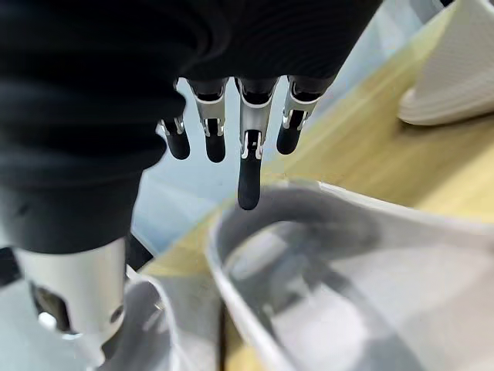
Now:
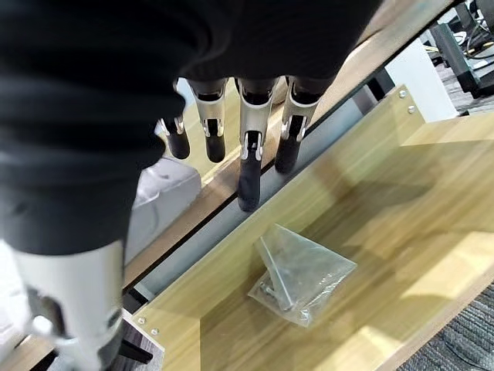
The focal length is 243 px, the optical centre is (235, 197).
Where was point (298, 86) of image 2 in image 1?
on the gripper
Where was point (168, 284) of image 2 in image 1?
hidden
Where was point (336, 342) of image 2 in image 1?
out of view
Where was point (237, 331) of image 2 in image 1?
out of view
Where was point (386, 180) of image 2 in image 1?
out of view
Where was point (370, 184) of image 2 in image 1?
out of view
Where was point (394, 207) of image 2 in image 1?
out of view
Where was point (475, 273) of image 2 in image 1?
out of view
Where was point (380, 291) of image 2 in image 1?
out of view
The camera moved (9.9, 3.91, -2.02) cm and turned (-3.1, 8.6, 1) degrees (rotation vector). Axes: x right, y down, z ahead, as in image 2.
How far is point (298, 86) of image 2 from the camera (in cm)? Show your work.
In image 1: it moves with the camera, so can't triangulate
Estimated depth ≈ 11.1 cm
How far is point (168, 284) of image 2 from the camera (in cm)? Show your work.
In image 1: hidden, so can't triangulate
Estimated depth ≈ 44.2 cm
